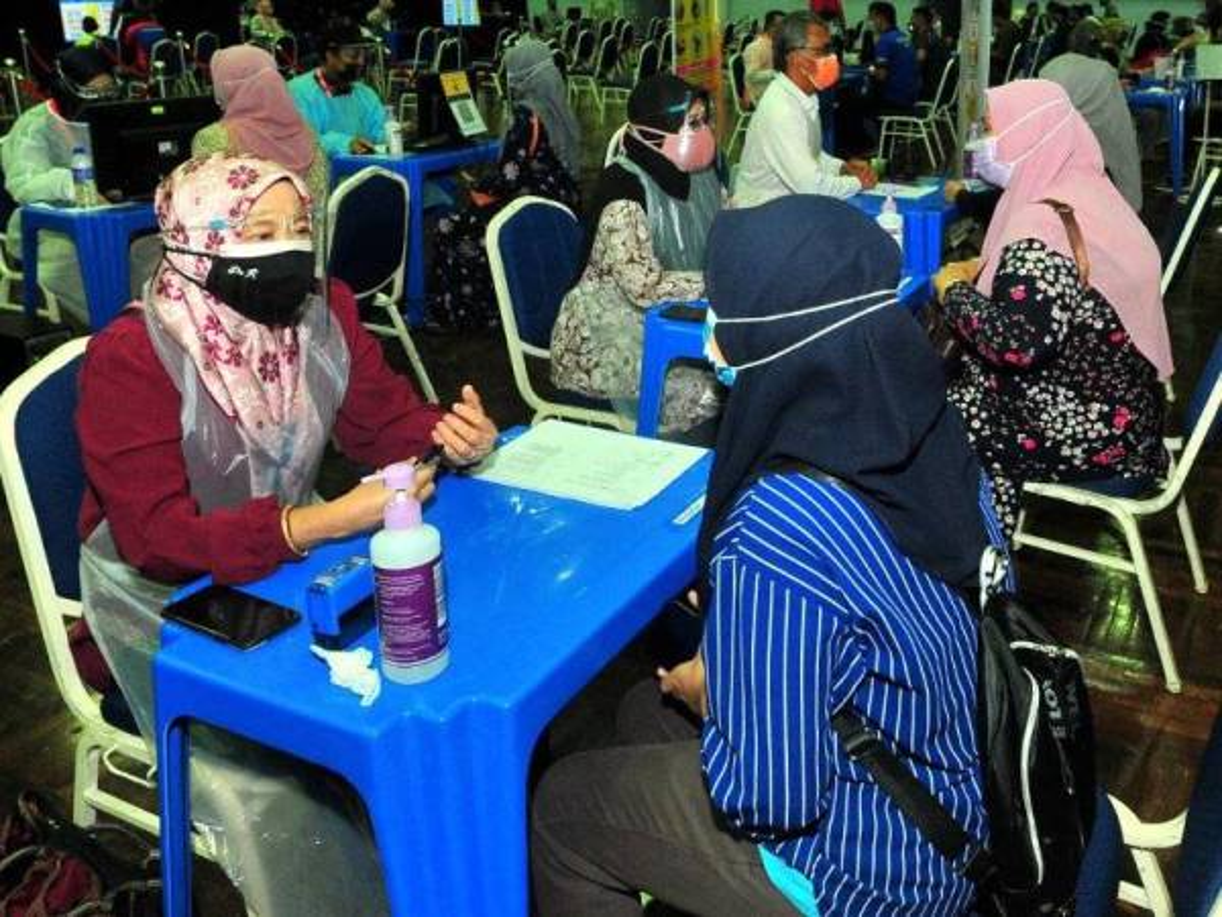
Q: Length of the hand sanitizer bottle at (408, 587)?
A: Approx. 0.2m
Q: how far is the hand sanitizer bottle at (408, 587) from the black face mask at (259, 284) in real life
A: Approx. 0.6m
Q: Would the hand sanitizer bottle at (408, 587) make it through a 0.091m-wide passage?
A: Yes
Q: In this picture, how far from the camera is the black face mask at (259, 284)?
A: Approx. 2.1m
